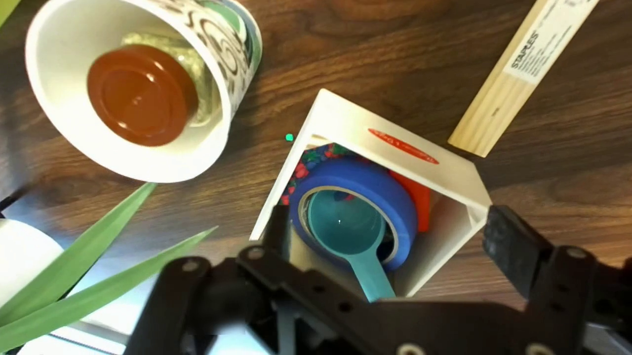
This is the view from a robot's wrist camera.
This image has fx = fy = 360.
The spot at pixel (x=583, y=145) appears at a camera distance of 26.1 centimeters.
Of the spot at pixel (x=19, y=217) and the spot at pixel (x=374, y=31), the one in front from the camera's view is the spot at pixel (x=374, y=31).
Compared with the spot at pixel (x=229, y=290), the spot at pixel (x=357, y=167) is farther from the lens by 10.7 centimeters.
